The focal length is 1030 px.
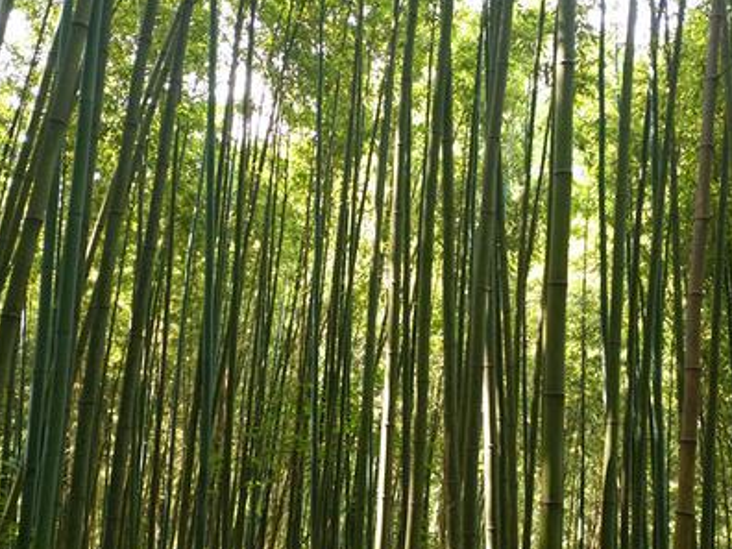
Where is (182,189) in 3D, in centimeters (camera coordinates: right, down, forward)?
(-114, -53, 637)

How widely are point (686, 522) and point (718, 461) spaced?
5.21 meters

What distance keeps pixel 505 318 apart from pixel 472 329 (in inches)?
38.6

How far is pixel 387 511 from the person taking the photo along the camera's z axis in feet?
10.1

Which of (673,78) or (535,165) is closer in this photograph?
(673,78)

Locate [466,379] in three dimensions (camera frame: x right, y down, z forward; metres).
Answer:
(0.25, 0.26, 2.51)

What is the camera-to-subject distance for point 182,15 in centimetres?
257

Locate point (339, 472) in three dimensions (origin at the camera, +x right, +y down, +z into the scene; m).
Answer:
(-0.11, 0.80, 4.13)

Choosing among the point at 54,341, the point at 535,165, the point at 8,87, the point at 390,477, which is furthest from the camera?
the point at 535,165

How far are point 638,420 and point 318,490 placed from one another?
4.55 ft

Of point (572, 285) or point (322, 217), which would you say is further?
point (572, 285)

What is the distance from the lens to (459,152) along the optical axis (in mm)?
7727

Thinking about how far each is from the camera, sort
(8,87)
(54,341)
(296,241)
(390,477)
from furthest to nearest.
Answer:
1. (296,241)
2. (8,87)
3. (390,477)
4. (54,341)

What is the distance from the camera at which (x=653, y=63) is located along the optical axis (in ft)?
11.5

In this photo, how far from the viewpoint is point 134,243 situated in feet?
22.6

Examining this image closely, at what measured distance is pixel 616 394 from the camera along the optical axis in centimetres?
282

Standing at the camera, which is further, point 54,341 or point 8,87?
point 8,87

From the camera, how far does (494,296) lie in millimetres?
3125

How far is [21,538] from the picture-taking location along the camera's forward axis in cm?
220

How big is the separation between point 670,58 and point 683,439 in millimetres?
1854

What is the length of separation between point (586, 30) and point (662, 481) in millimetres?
2341

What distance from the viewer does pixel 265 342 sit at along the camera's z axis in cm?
474

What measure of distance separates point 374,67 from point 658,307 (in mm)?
3229
